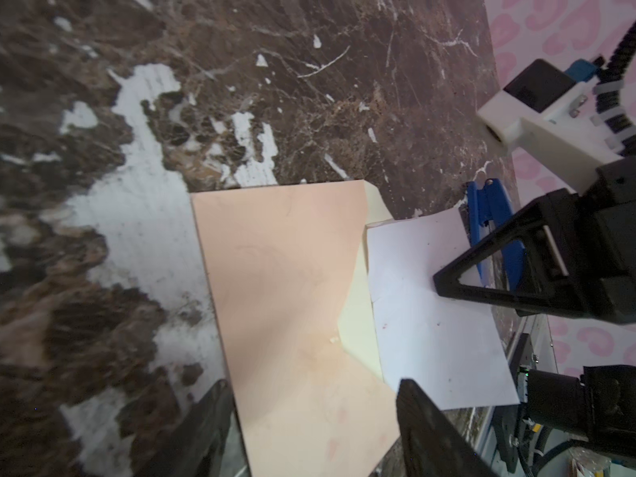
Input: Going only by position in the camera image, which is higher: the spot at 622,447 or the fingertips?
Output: The fingertips
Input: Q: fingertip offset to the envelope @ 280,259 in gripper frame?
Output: Left by 0.6 inches, up by 0.8 inches, forward by 2.2 inches
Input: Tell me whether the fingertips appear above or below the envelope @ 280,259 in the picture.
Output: Below
